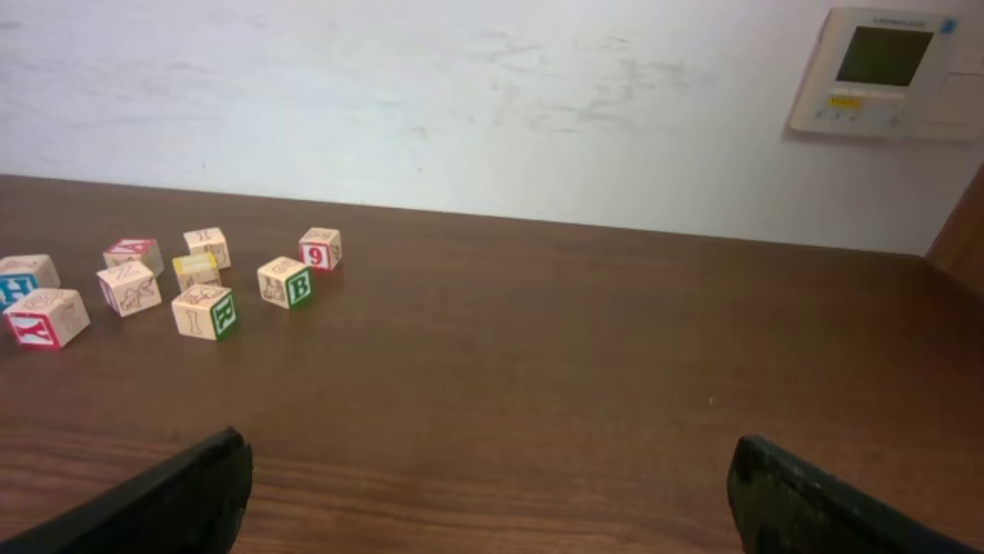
gripper has to go left to reach the block at (46,316)?
a) No
b) Yes
b
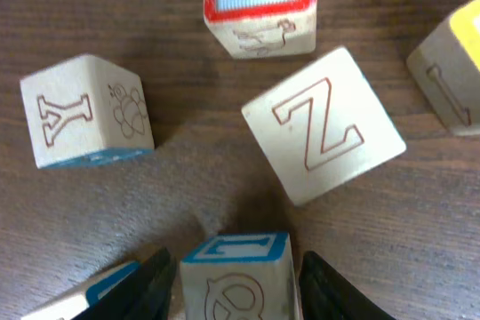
gripper has to go left to reach the block at (327,136)?
a) Yes
b) No
b
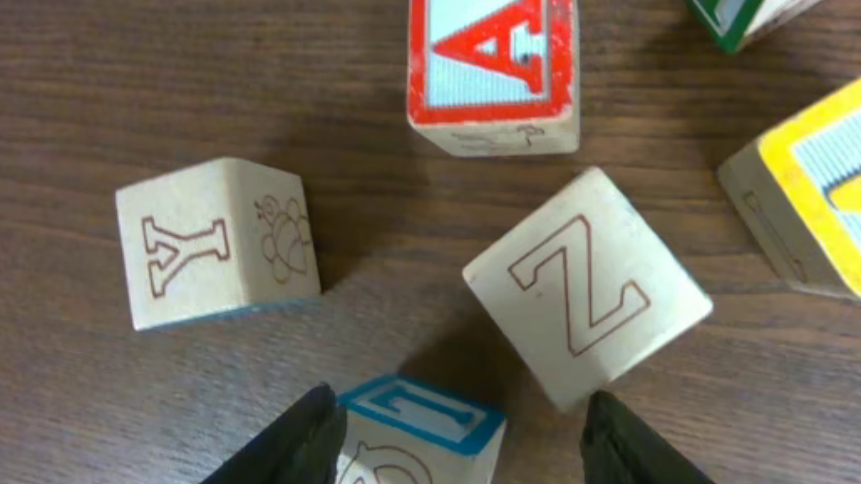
gripper has to go left to reach the block at (588,293)?
a) No
b) Yes
a
